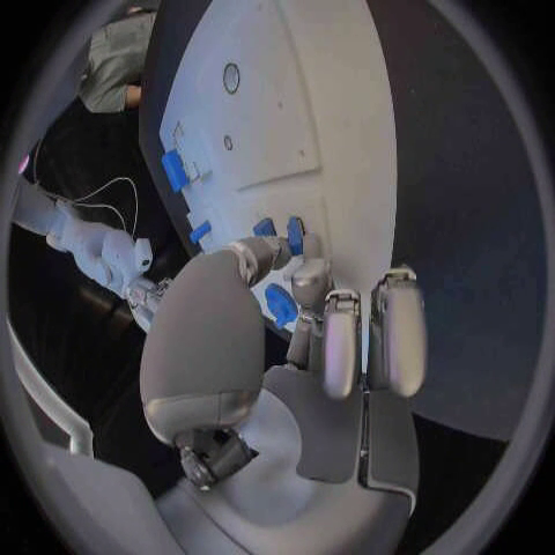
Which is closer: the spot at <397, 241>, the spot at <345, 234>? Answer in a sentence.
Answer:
From the camera's viewpoint, the closer of the spot at <397, 241> and the spot at <345, 234> is the spot at <397, 241>.
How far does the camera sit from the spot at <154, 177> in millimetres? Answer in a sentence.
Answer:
From the viewpoint of this photo, the spot at <154, 177> is 391 mm away.
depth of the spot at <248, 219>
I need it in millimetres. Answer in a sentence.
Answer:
From the viewpoint of this photo, the spot at <248, 219> is 181 mm away.
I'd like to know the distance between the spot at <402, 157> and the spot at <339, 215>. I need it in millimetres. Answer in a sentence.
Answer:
The estimated distance from the spot at <339, 215> to the spot at <402, 157> is 58 mm.
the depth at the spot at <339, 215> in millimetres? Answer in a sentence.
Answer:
In this image, the depth of the spot at <339, 215> is roughly 112 mm.
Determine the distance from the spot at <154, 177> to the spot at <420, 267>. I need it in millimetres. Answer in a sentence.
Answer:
From the spot at <154, 177> to the spot at <420, 267> it is 671 mm.
